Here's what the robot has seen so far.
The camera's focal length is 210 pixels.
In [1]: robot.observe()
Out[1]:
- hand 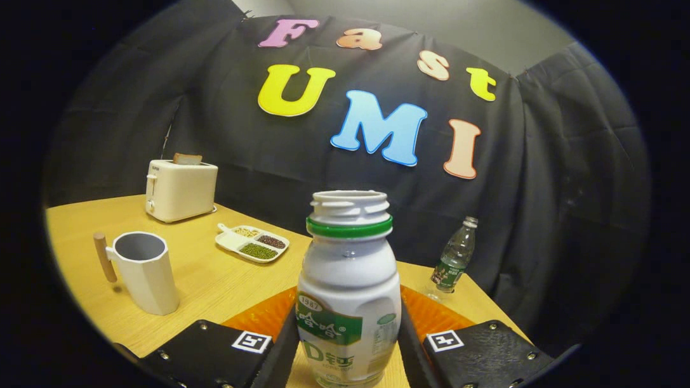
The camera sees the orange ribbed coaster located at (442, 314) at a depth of 9 cm.
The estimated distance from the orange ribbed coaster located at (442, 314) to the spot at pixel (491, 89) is 122 cm.
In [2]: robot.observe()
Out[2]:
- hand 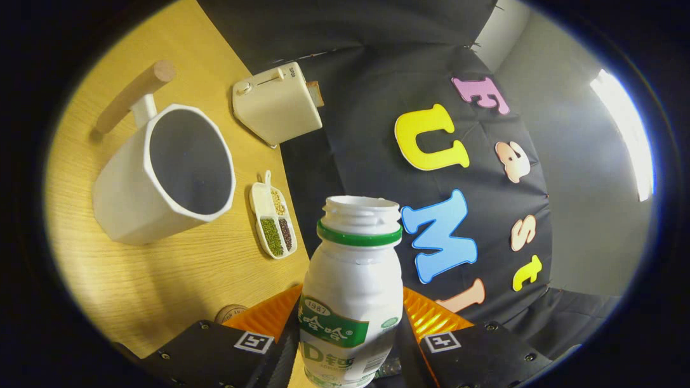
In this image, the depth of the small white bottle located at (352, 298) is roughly 8 cm.
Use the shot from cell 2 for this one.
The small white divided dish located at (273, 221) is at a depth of 37 cm.
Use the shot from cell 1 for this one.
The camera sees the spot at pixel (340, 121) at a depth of 77 cm.
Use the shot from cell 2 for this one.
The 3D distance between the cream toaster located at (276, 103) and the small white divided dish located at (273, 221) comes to 27 cm.
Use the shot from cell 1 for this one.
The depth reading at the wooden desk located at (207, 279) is 25 cm.
